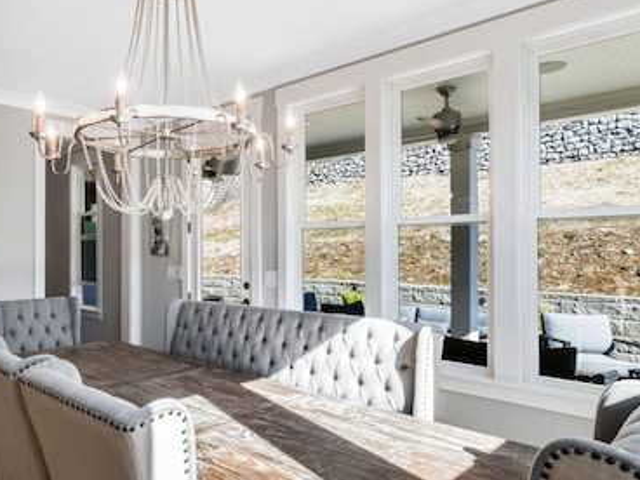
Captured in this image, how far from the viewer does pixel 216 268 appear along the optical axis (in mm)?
4282

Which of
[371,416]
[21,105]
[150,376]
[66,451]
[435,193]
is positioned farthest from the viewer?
[21,105]

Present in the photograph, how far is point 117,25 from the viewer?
9.42ft

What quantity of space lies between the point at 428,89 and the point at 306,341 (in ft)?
5.58

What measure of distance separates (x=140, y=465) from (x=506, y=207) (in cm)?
244

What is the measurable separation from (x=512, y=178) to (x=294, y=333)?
4.47 feet

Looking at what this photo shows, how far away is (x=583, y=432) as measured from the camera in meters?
2.70

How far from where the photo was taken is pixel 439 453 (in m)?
1.60

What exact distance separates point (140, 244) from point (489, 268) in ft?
10.3

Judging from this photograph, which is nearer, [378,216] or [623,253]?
[623,253]

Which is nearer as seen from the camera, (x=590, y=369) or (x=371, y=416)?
(x=371, y=416)

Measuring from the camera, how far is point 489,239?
9.80 feet

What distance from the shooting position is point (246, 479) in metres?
1.32

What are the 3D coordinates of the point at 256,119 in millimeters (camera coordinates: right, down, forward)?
(-502, -912, 3953)

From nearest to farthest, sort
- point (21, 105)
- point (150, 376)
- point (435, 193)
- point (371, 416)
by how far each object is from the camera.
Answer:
point (371, 416)
point (150, 376)
point (435, 193)
point (21, 105)

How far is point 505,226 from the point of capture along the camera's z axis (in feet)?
9.50

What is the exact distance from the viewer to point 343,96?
12.0 feet

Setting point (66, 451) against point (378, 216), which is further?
point (378, 216)

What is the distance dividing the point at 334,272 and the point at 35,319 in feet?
6.89

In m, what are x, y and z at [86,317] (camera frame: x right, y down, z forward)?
(-2.64, 0.87, 5.44)

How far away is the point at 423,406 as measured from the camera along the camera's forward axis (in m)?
2.31

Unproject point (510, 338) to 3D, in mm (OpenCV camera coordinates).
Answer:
(951, 515, 2865)

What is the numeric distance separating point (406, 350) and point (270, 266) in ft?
5.61
